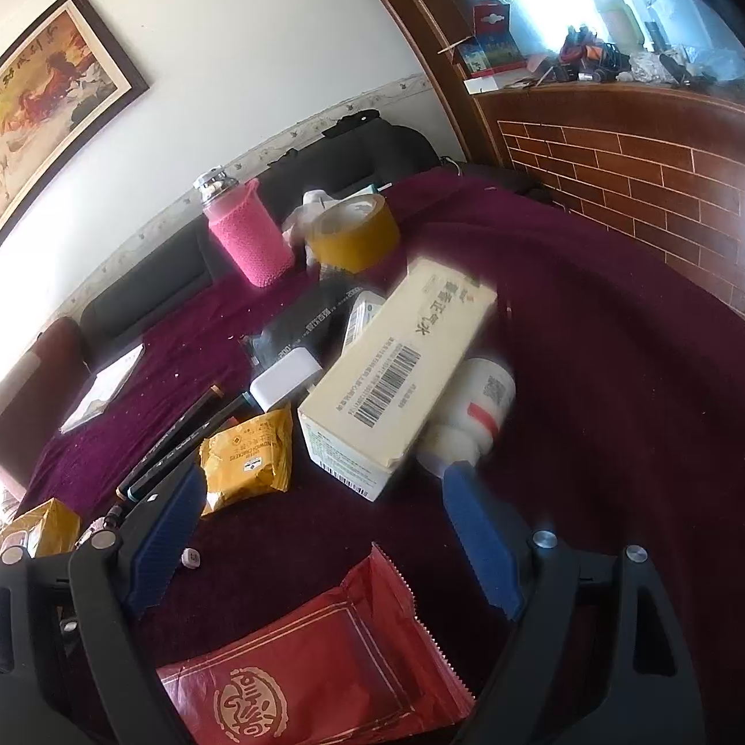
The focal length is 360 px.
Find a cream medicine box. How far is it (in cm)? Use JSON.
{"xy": [393, 375], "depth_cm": 13.2}
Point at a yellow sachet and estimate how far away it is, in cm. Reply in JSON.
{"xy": [249, 456], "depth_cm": 20.9}
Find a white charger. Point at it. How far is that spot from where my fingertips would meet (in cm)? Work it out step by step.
Where the fingertips would meet: at (326, 473), depth ≈ 12.9 cm
White charger: at (283, 381), depth ≈ 23.5 cm
Ahead = object depth - fingertip depth = 23.5 - 12.9 = 10.6 cm
Right of the fingertips ≈ -2.8 cm
Down from the fingertips ≈ -3.2 cm
Distance = √(ahead² + right² + down²) = √(10.6² + (-2.8)² + (-3.2)²) = 11.4 cm
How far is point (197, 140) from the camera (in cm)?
126.9
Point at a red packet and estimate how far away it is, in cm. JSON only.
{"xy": [318, 658], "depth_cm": 10.5}
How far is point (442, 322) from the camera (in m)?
0.143
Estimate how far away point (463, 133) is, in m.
1.137
